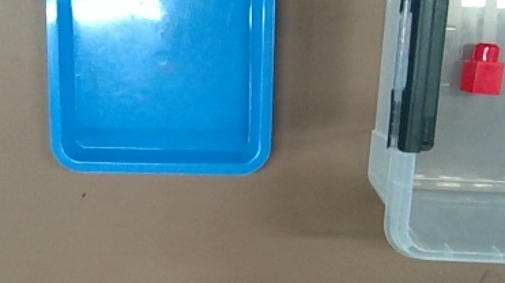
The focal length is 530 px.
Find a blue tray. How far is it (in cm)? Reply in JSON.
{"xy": [159, 25], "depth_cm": 63.3}
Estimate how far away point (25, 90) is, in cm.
65.5
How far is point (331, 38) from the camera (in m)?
0.63
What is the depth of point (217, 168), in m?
0.63
